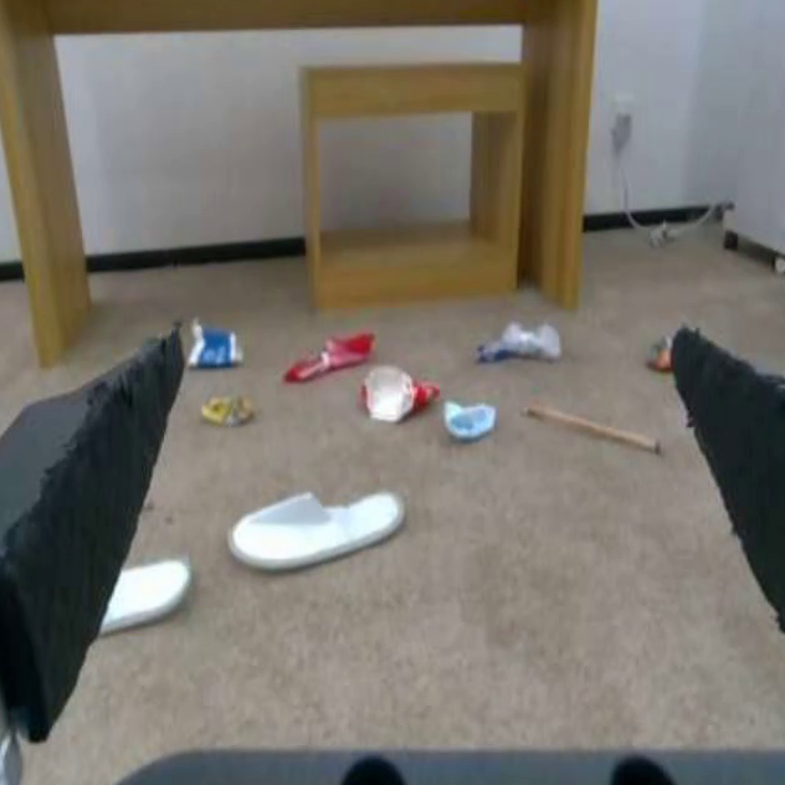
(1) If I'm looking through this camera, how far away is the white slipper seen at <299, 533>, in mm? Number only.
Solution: 870
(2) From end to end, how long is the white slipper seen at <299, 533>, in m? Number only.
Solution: 0.258
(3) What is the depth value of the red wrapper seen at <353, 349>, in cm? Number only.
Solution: 137.0
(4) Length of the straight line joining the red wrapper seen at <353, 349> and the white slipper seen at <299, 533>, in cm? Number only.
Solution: 54.4
